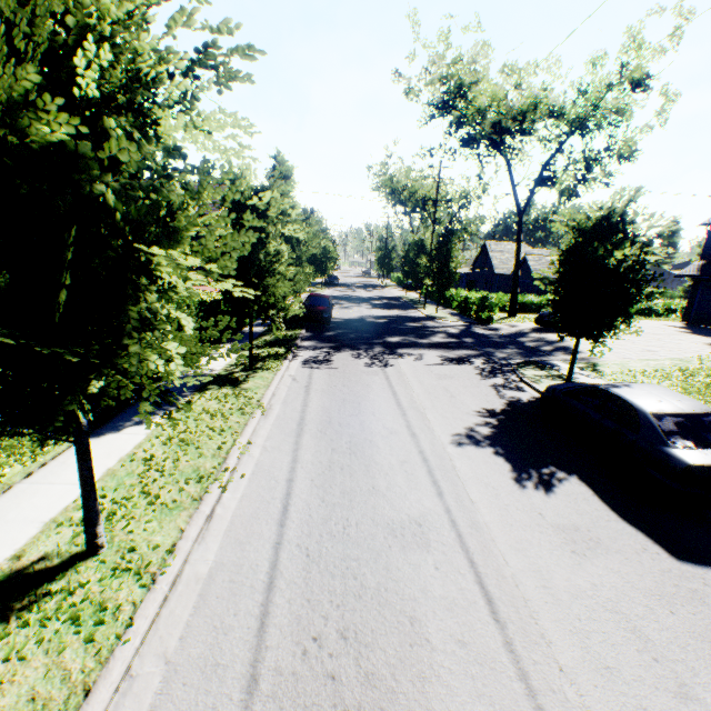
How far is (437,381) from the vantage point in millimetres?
12609

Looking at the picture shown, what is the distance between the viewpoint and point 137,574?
4.34 m

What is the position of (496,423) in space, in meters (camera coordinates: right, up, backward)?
(3.74, -1.82, -9.46)

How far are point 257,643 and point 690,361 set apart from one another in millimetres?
20655

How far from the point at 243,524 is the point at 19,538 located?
114 inches

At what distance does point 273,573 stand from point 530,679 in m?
3.03

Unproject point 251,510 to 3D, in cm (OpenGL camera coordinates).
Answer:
(-167, -249, -572)

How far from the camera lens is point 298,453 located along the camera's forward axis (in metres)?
7.45

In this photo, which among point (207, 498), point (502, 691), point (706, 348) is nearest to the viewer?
point (502, 691)

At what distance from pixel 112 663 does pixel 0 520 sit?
325 cm

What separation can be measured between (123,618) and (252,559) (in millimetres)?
1477

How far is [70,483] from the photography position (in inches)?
233

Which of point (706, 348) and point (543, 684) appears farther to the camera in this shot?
point (706, 348)

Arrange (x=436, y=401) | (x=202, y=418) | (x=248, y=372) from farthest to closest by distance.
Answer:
(x=248, y=372), (x=436, y=401), (x=202, y=418)

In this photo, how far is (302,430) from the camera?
8461mm

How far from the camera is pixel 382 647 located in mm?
3799

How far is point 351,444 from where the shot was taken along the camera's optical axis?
792 cm

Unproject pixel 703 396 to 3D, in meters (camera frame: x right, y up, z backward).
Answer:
(12.13, -1.41, -12.38)

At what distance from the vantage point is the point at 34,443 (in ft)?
22.8

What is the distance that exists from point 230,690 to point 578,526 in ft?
17.8

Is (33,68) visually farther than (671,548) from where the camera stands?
No

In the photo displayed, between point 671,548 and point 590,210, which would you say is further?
point 590,210

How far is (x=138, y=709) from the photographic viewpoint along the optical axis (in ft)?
10.4
